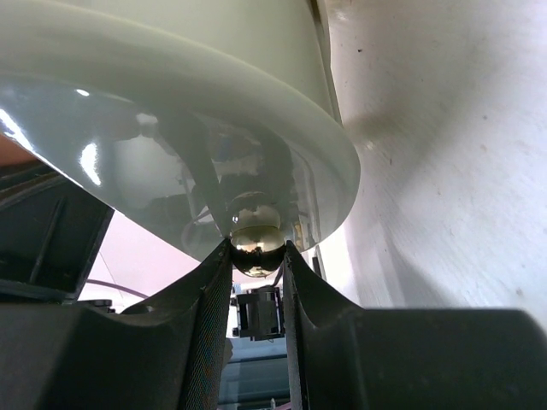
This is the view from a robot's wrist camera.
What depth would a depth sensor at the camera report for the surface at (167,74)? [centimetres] 6.5 centimetres
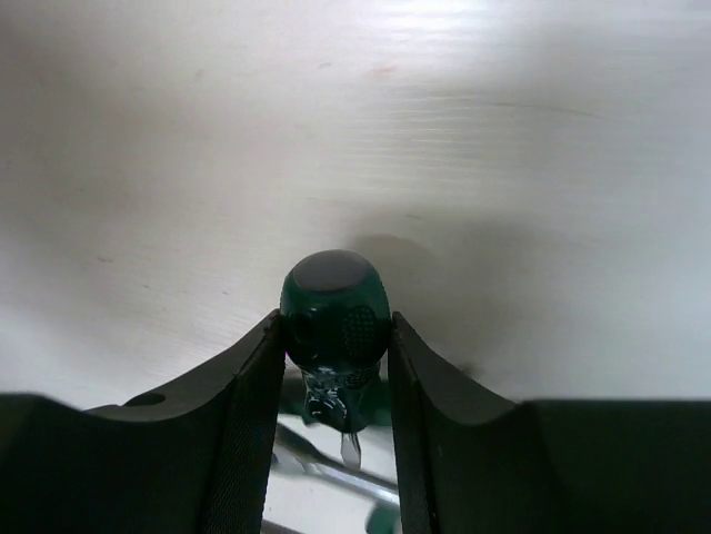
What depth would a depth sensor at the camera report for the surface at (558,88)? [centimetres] 11.4 centimetres
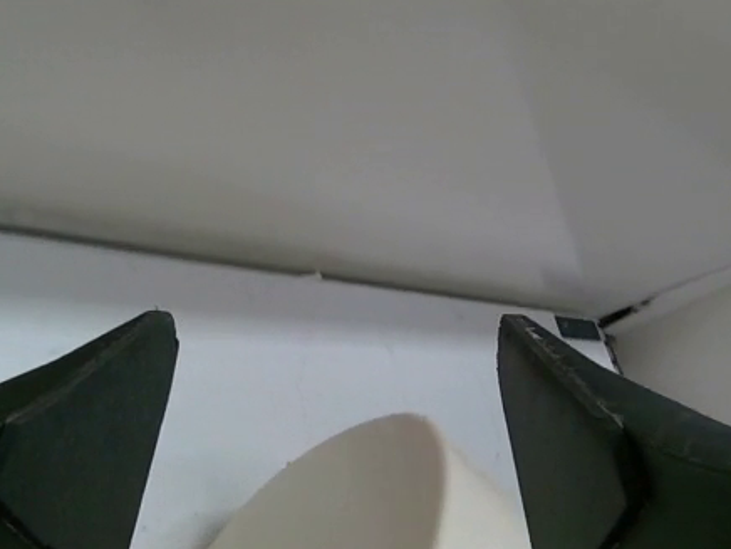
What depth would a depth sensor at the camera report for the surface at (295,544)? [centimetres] 31.0 centimetres
